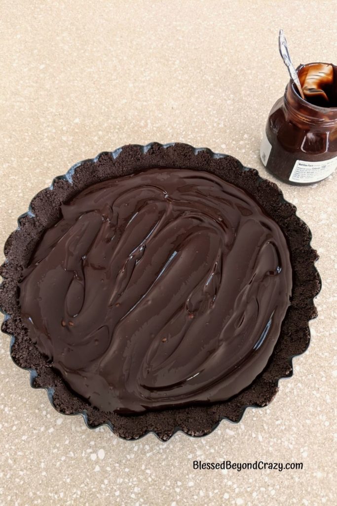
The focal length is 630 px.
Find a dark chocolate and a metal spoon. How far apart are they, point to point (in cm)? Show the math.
Dark chocolate: pixel (159, 291), depth ≈ 51.9 cm
Metal spoon: pixel (289, 61), depth ≈ 52.1 cm
Difference across the image ≈ 21.7 cm
Depth difference = 52.1 − 51.9 = 0.2 cm
Total distance = √(difference across the image² + depth difference²) = √(21.7² + 0.2²) = 21.7 cm
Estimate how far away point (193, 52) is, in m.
0.701
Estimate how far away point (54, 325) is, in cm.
51.3
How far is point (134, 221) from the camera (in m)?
0.547
